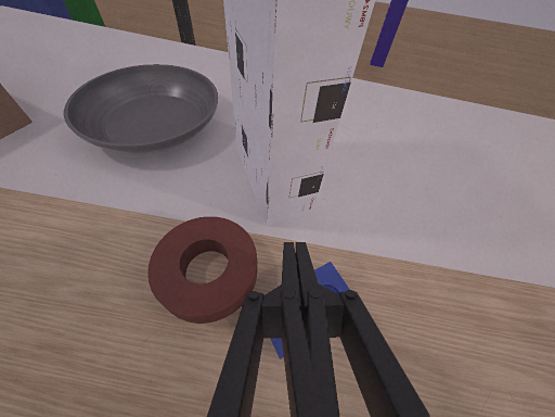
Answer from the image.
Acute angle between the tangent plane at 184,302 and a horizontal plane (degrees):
0
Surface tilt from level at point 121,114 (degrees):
0
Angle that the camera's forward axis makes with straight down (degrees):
36
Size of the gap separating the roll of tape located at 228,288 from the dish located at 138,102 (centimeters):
8.5
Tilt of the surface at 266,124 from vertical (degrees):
0
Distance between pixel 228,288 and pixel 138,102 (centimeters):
25.9
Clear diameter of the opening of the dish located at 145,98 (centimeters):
14.0
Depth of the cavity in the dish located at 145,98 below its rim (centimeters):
2.5
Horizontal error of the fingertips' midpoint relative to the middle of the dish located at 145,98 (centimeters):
22.8
